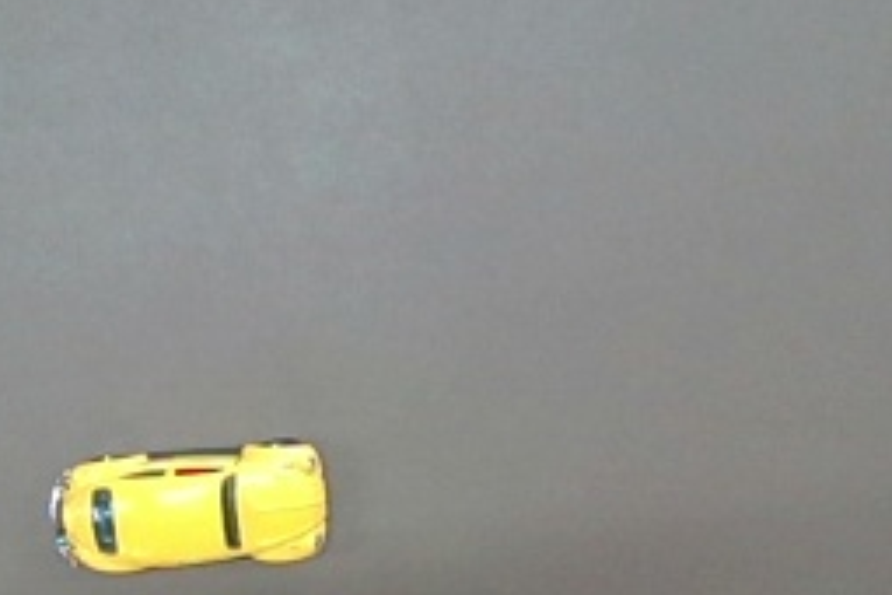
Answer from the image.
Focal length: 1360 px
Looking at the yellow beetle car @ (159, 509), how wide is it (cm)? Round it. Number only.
4
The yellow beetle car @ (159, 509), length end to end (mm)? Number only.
111
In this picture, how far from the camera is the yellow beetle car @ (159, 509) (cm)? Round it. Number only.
53
